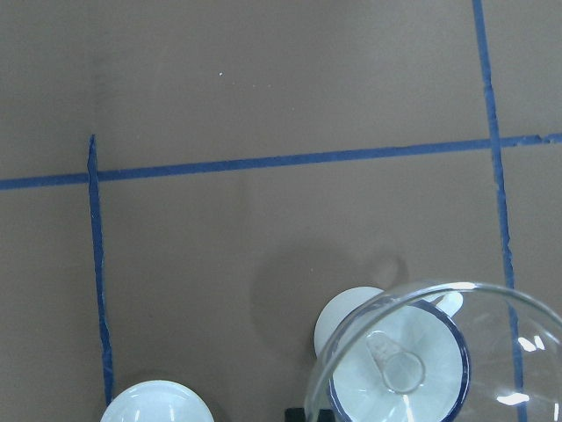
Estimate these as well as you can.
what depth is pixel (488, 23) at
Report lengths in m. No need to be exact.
It's about 0.41 metres away.

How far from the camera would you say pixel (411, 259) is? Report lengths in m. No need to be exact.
It's about 0.40 metres away.

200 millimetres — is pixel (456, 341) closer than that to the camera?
no

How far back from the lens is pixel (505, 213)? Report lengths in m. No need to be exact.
Depth: 0.41 metres.

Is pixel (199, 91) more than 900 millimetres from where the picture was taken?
no

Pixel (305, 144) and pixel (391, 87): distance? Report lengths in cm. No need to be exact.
10 centimetres

